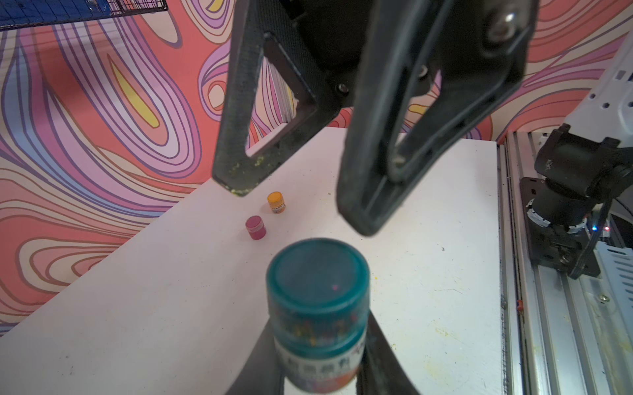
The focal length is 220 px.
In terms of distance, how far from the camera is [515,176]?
18.21 inches

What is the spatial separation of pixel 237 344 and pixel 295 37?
0.351 meters

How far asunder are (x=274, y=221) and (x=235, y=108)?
1.343 ft

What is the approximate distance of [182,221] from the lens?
531mm

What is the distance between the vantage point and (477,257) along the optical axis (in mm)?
346

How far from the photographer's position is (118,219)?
50.2 cm

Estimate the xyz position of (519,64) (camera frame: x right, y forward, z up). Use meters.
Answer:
(0.065, 0.071, 0.039)

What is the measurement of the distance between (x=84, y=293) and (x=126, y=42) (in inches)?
19.03

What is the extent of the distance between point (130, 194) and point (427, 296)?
64.0cm

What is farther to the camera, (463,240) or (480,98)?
(463,240)

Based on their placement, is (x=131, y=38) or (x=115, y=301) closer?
(x=115, y=301)

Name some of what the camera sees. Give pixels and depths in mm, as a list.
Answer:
- teal paint jar (319, 345): 61 mm
- table (137, 307): 378 mm

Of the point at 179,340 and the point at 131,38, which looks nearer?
the point at 179,340

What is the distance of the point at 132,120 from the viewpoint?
0.500m

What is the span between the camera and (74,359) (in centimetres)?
33.1

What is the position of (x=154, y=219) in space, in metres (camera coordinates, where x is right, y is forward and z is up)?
(-0.414, 0.562, -0.062)

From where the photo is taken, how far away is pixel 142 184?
0.532 metres

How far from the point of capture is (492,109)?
74mm
